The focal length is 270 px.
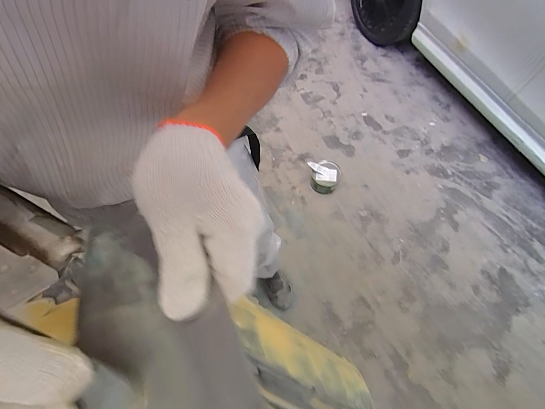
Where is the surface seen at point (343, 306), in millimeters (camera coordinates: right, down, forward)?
(313, 445, 1203)

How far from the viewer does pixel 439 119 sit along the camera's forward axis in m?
1.524

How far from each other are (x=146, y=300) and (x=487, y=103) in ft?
5.726

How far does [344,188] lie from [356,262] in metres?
0.380

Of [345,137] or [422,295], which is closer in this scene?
[422,295]

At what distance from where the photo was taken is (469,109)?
4.976ft

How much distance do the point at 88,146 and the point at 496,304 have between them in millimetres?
1577

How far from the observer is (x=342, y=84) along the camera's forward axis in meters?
1.662

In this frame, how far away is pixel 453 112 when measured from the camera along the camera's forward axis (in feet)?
5.059

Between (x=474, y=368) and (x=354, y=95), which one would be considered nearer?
(x=474, y=368)

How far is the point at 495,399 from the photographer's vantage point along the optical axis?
1069mm

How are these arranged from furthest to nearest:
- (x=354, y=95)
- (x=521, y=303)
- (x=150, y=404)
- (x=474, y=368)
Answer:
(x=354, y=95), (x=521, y=303), (x=474, y=368), (x=150, y=404)

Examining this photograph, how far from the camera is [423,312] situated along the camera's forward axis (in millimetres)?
1198

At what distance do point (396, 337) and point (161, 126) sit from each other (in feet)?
4.246

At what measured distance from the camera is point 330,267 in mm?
1287

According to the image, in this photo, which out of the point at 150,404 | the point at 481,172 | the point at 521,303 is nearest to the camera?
the point at 150,404

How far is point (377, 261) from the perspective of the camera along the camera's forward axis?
126.0 cm

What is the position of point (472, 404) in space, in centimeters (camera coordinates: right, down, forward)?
(77.2, 77.0, 105.9)

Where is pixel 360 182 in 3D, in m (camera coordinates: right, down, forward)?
(0.462, -0.114, 1.438)

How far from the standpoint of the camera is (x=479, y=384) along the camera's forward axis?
1.085 meters

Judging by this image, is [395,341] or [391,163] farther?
[391,163]

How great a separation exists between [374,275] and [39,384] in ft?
4.239

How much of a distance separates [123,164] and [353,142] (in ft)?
4.591
